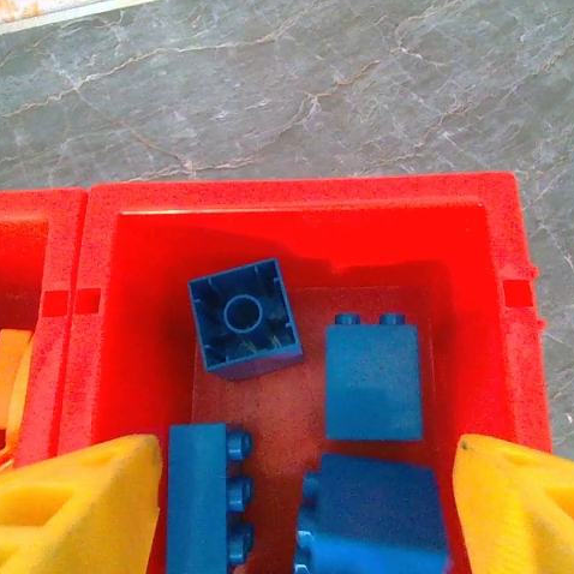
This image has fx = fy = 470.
If the blue brick at (x=372, y=363) were mistakenly moved to exactly where the blue lego at (x=243, y=312) is, would it shift to the left or right?
A: left
B: right
Answer:
A: left
Shove the blue brick at (x=372, y=363) away from the blue lego at (x=243, y=312): does it go right or left in this picture?
A: left
B: right
Answer:
B: right
